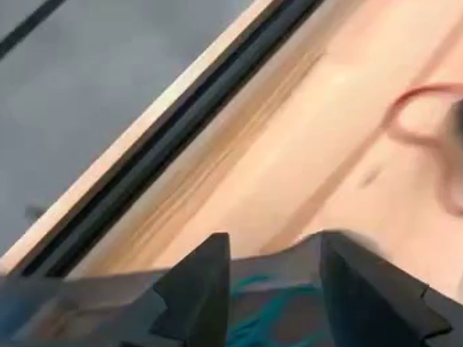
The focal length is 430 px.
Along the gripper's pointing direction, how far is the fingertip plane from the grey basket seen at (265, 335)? 9.3 cm
